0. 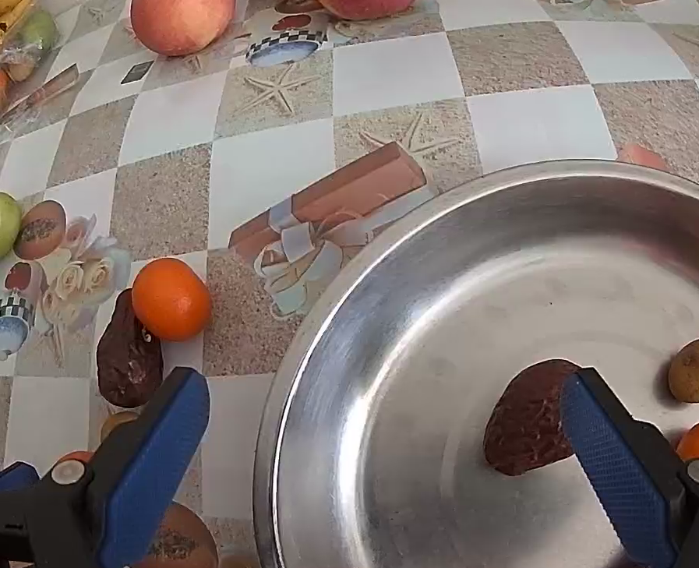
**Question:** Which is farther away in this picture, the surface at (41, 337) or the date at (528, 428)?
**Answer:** surface at (41, 337)

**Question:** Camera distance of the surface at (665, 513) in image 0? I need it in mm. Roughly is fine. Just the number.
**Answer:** 62

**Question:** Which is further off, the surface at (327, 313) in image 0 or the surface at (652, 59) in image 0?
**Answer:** surface at (652, 59) in image 0

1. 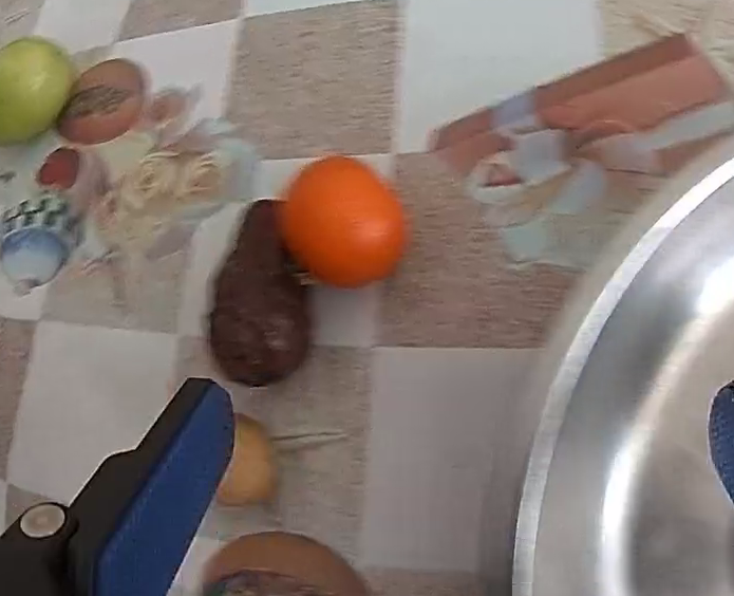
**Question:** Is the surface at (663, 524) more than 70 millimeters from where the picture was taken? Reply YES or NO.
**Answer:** YES

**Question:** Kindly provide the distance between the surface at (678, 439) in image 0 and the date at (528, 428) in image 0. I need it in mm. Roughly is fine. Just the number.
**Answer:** 75

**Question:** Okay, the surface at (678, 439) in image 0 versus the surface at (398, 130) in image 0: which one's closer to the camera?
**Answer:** surface at (678, 439) in image 0

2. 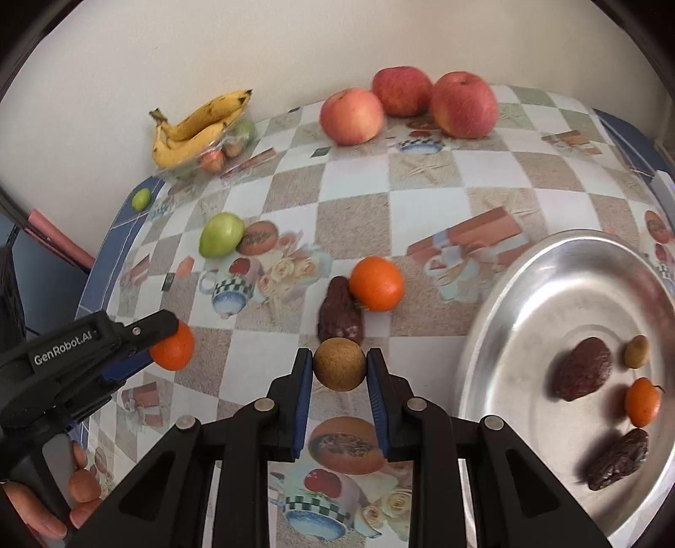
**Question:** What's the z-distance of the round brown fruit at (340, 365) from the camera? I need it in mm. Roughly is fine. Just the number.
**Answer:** 114

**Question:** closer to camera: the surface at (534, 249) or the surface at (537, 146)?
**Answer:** surface at (534, 249)

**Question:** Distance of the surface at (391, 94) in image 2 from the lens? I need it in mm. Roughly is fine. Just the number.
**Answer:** 241

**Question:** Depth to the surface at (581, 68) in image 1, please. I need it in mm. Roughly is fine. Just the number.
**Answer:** 190

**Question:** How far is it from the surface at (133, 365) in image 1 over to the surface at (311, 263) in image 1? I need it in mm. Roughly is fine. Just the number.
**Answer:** 81

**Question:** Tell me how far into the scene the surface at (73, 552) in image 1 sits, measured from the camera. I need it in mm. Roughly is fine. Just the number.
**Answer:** 75

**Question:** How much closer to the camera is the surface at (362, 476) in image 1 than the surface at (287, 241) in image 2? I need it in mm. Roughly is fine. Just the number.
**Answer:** 58

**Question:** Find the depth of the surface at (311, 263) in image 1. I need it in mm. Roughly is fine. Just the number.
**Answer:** 173

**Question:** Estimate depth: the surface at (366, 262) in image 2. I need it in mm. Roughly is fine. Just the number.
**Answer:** 164

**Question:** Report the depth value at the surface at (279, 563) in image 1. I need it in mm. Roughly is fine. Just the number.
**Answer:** 175

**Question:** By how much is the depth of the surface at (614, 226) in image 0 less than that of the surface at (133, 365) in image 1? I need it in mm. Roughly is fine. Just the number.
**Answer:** 33

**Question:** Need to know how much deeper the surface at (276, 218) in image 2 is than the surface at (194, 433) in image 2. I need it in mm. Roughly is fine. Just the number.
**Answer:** 191

